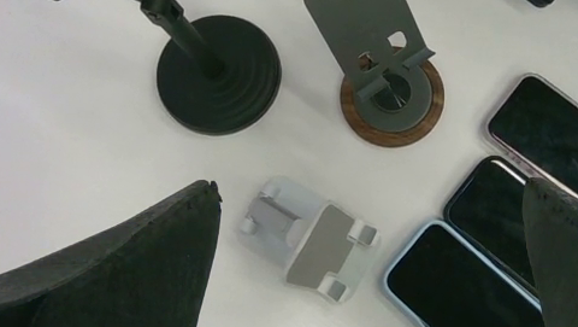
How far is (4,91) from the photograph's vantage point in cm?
52.7

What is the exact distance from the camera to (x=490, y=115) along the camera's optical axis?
1.459ft

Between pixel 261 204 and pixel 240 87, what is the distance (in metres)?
0.11

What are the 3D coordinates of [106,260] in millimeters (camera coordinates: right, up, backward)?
(-31, -16, -96)

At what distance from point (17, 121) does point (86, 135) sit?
0.220 ft

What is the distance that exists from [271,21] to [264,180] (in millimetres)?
151

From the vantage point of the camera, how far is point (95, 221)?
490 mm

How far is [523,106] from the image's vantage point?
1.417 feet

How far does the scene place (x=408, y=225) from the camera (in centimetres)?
44.2

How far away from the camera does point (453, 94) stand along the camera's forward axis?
1.488 ft

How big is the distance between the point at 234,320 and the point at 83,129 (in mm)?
220

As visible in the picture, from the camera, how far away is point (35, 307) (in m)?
0.08

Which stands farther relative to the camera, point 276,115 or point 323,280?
point 276,115

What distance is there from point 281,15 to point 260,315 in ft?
0.89

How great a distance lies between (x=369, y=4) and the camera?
366 millimetres

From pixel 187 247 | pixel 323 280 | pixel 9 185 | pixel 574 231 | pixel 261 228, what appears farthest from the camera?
pixel 9 185

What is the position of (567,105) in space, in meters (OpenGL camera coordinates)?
(0.246, 0.050, -0.425)

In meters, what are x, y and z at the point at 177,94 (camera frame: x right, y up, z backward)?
(-0.097, 0.062, -0.482)

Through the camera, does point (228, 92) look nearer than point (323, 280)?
No

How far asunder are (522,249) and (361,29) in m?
0.22

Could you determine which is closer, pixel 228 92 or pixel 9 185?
pixel 228 92

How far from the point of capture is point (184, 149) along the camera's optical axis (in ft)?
1.60

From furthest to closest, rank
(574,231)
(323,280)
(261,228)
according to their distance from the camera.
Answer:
1. (261,228)
2. (323,280)
3. (574,231)
